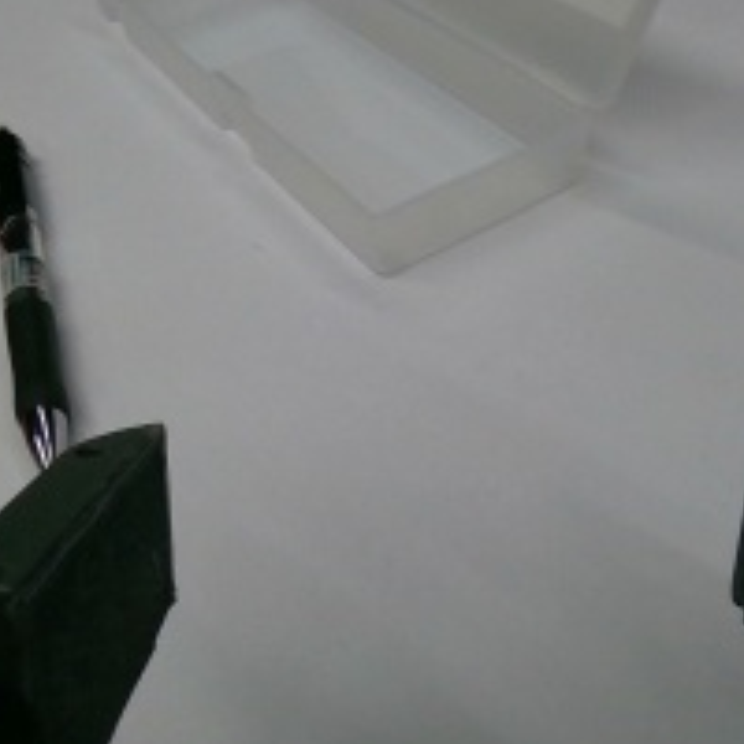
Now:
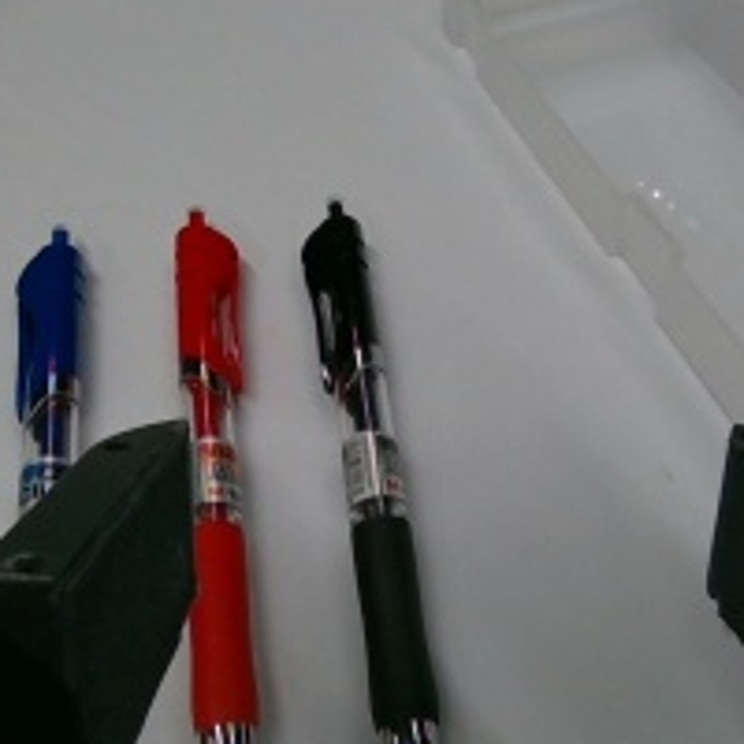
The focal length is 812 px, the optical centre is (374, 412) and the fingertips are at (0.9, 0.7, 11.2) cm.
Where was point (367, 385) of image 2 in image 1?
[20, 230]
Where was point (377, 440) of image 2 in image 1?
[23, 257]
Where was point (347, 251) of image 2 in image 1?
[10, 153]
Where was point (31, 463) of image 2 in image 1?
out of view
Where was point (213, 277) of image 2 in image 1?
out of view
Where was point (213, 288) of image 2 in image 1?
out of view
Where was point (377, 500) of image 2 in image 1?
[20, 290]
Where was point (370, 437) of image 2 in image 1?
[17, 255]
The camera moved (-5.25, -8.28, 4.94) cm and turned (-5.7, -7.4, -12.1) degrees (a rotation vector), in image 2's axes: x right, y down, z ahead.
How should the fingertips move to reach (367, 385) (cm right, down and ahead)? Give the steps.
Same point in image 1: (20, 230)
Lens distortion: small
Without the rotation = (20, 230) rotated by (5.7, 7.4, 12.1) degrees = (182, 94)
Disparity in y = 94 − 385 = -291 px
Pixels from centre = 94 − 412 = -318 px
Depth = (focal length × move down − pixels from centre × move ahead) / disparity = (812 × (-8.28) − (-318) × 4.94) / (-291) = (-6723.36 − (-1570.92)) / (-291) = -5152.44 / (-291) = 17.7 cm
Right of the camera = (x − centre x) × depth / focal length = (367 − 374) × 17.7 / 812 = -0.2 cm
Down from the camera = (y − centre y) × depth / focal length = (385 − 412) × 17.7 / 812 = -0.6 cm
From the fingertips = (right, down, depth) − fingertips = (-0.2, -0.6, 17.7) − (0.9, 0.7, 11.2) = (-1.1, -1.3, 6.5) cm
Between the fingers? no
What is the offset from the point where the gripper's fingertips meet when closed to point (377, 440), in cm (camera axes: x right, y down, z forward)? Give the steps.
Same point in image 1: (23, 257)
Lens distortion: small
Without the rotation = (23, 257) rotated by (5.7, 7.4, 12.1) degrees = (180, 122)
Disparity in y = 122 − 440 = -318 px
Pixels from centre = 122 − 412 = -290 px
Depth = (focal length × move down − pixels from centre × move ahead) / disparity = (812 × (-8.28) − (-290) × 4.94) / (-318) = (-6723.36 − (-1432.6)) / (-318) = -5290.76 / (-318) = 16.6 cm
Right of the camera = (x − centre x) × depth / focal length = (377 − 374) × 16.6 / 812 = 0.1 cm
Down from the camera = (y − centre y) × depth / focal length = (440 − 412) × 16.6 / 812 = 0.6 cm
From the fingertips = (right, down, depth) − fingertips = (0.1, 0.6, 16.6) − (0.9, 0.7, 11.2) = (-0.8, -0.1, 5.4) cm
Between the fingers? no
